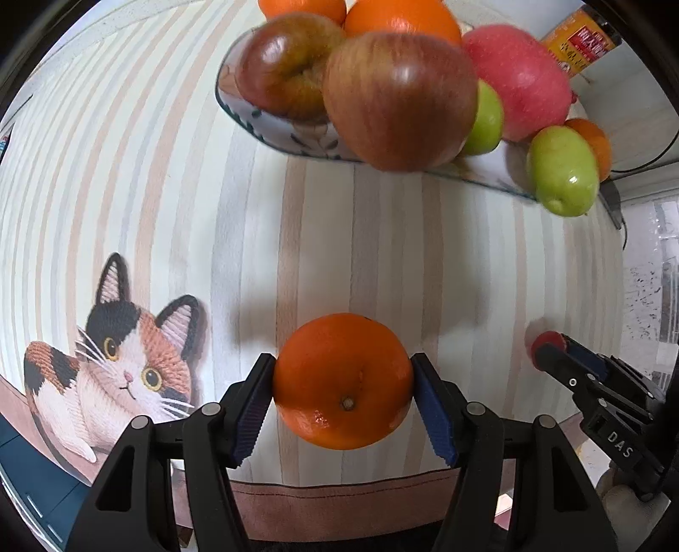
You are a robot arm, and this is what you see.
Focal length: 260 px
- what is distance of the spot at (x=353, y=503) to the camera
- 5.7 in.
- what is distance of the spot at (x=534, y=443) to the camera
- 2.0 in.
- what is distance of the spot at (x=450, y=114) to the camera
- 2.7 in.
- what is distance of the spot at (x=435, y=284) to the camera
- 6.0 in.
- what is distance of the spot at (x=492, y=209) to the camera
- 6.3 in.
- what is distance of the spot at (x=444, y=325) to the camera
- 6.0 in.
